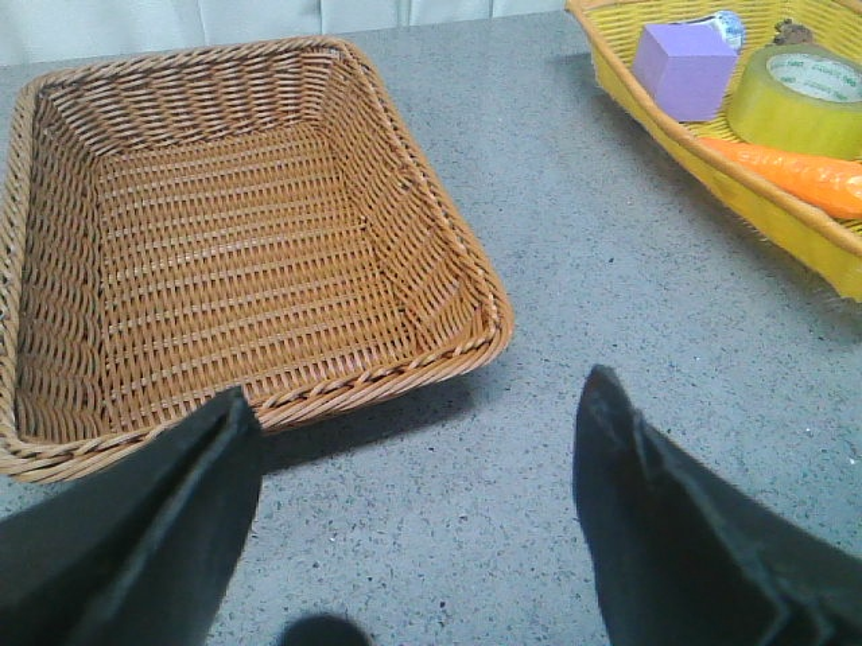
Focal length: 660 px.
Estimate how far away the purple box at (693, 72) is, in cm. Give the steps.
Actual size ~ 7.7 cm
Edge pixels: (636, 54), (727, 84)
Size in pixels = sqrt((727 - 636)**2 + (84 - 54)**2) = 96 px
Distance = focal length * actual size / size in pixels = 660 * 7.7 / 96 = 52.9 cm
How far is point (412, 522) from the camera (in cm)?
32.1
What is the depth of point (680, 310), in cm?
42.7
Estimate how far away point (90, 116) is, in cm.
48.5
